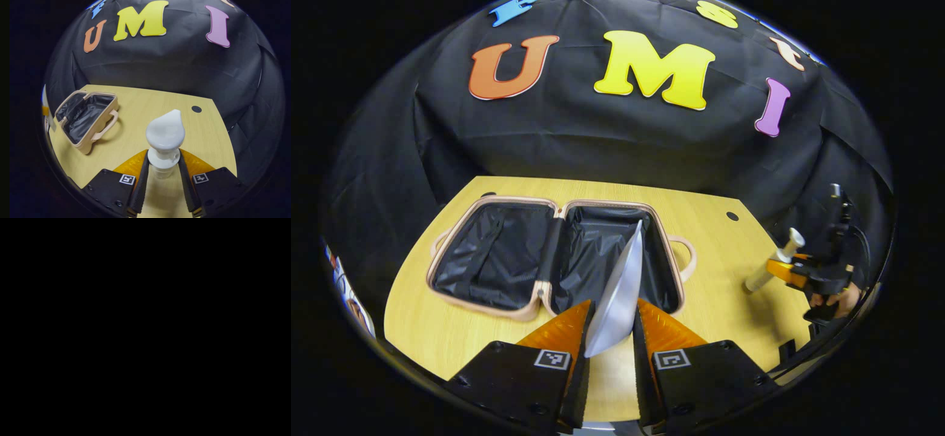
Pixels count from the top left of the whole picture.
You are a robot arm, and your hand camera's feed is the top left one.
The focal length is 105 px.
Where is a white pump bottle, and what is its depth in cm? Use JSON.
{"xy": [165, 135], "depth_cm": 8.5}
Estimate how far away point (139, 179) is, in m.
0.074
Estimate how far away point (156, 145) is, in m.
0.081
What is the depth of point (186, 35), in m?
0.399
